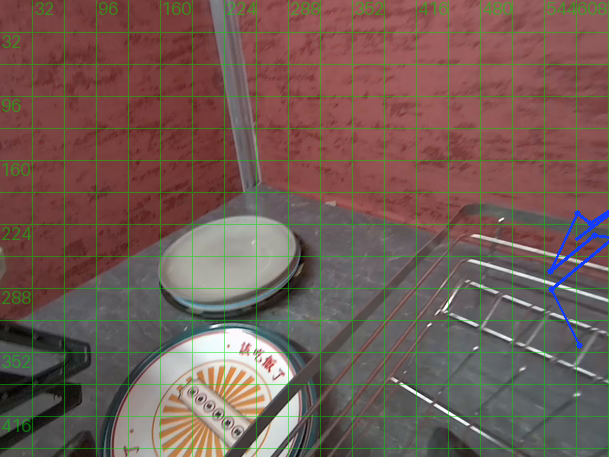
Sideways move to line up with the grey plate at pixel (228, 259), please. Left by 3.7 cm.
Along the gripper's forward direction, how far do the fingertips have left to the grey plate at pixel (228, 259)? 39.9 cm.
